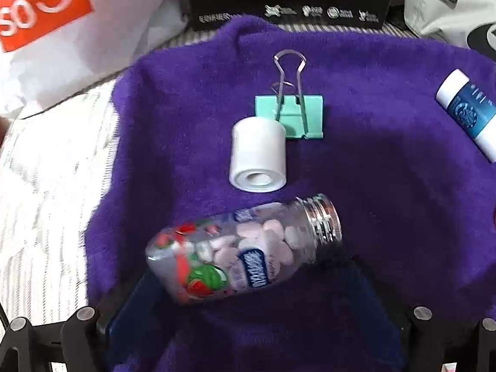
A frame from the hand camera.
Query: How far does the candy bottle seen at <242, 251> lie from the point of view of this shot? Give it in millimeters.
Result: 101 millimeters
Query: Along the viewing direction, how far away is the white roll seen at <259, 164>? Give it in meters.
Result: 0.13 meters
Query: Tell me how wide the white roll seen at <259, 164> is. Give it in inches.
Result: 1 inch
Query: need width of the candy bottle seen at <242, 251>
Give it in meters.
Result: 0.04 meters
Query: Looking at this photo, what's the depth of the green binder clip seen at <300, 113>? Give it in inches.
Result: 6 inches
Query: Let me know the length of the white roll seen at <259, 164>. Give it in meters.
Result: 0.04 meters
